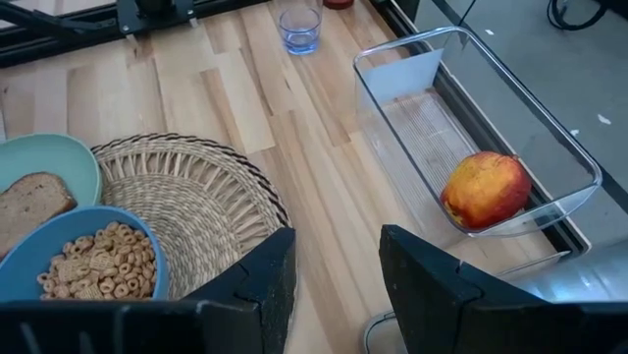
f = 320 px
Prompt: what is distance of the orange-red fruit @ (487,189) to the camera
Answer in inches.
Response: 12.5 inches

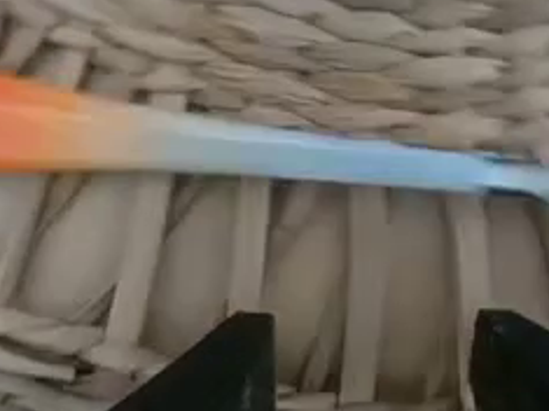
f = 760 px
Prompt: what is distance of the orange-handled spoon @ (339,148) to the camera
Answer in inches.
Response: 4.3 inches

